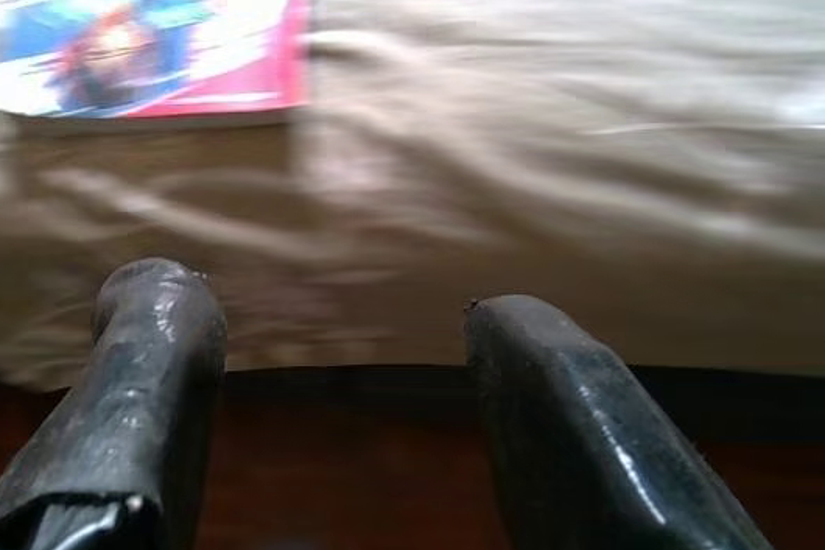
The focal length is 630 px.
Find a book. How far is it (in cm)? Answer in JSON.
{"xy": [165, 17], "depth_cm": 29.2}
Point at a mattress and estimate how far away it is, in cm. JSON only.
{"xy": [567, 108], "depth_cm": 29.7}
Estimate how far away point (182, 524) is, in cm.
6.5
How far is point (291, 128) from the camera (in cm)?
28.5
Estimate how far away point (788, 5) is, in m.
0.32
